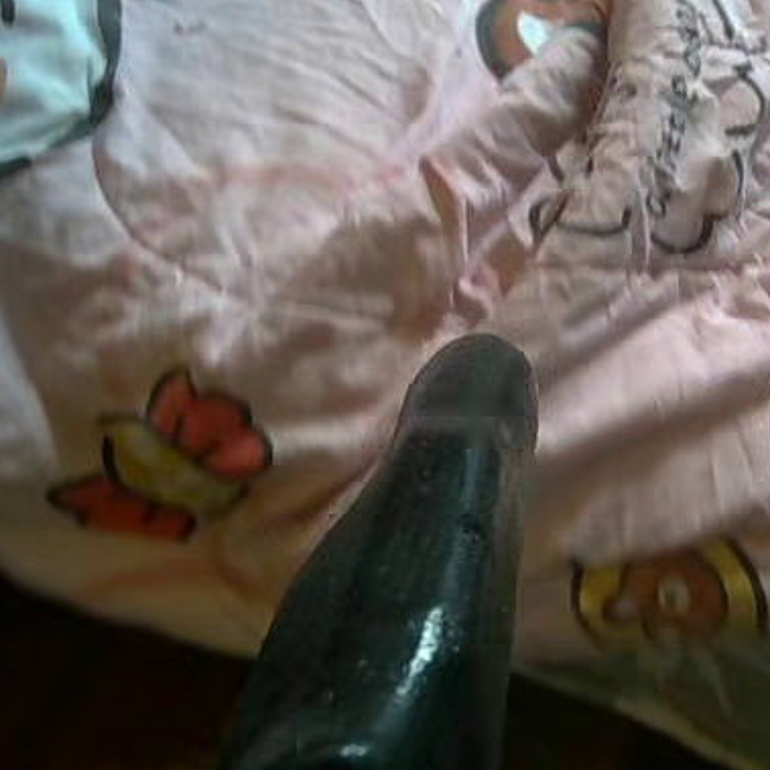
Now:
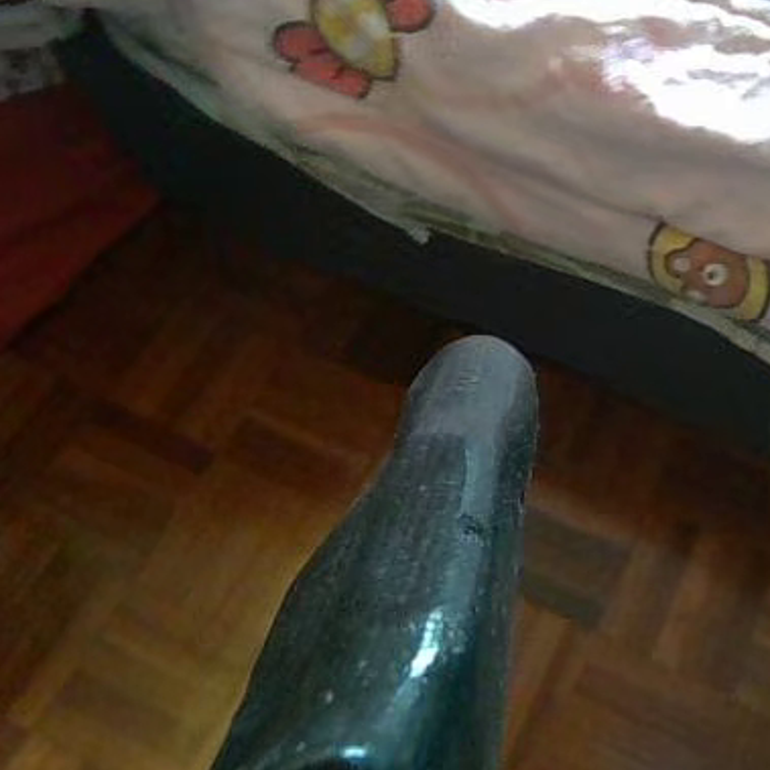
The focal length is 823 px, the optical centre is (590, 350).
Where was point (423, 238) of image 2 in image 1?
hidden
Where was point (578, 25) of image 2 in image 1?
hidden
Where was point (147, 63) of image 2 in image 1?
out of view
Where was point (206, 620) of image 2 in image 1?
out of view
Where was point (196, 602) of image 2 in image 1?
out of view
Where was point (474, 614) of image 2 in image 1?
on the gripper
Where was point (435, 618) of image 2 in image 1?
on the gripper
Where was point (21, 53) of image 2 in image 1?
out of view
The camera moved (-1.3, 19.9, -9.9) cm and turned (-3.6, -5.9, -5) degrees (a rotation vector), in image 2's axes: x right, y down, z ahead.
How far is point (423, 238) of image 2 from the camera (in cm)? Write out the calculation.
In image 1: hidden, so can't triangulate
Estimated depth ≈ 63.9 cm
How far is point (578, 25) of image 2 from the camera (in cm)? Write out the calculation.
In image 1: hidden, so can't triangulate
Estimated depth ≈ 40.8 cm
